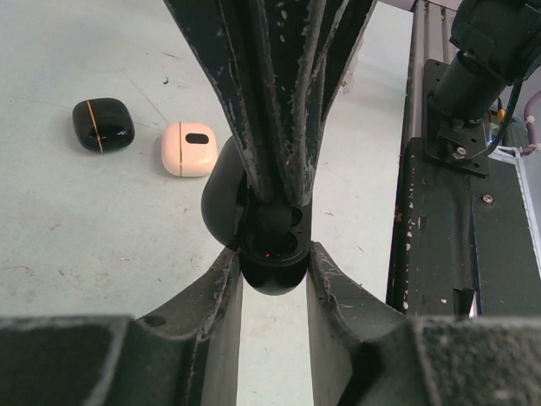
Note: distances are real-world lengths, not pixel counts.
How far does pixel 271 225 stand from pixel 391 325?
0.057 meters

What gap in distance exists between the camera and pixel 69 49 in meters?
0.389

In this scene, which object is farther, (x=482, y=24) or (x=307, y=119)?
(x=482, y=24)

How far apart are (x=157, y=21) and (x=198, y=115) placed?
0.172m

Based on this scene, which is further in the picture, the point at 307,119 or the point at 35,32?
the point at 35,32

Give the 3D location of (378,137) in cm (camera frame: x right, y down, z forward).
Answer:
(11.4, -6.9, 38.9)

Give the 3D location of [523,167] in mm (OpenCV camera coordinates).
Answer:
(276, -38, 394)

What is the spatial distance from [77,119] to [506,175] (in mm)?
412

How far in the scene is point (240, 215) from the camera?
0.399 ft

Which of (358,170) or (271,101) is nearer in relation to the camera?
(271,101)

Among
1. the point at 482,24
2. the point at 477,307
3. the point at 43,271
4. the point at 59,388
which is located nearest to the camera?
the point at 59,388

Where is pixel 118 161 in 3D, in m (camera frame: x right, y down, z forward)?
(-0.125, -0.034, 0.311)

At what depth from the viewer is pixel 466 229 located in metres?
0.326

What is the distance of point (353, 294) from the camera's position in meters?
0.091

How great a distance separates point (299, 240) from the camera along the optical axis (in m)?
0.123

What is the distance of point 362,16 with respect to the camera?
0.300 ft

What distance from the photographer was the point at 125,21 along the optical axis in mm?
437

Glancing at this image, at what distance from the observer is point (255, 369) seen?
231mm

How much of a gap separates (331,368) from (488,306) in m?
0.270

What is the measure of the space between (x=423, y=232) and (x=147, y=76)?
307 mm

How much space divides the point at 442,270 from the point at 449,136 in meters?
0.159

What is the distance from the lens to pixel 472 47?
345 millimetres

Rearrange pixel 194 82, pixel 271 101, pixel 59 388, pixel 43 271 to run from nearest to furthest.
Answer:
pixel 59 388
pixel 271 101
pixel 43 271
pixel 194 82
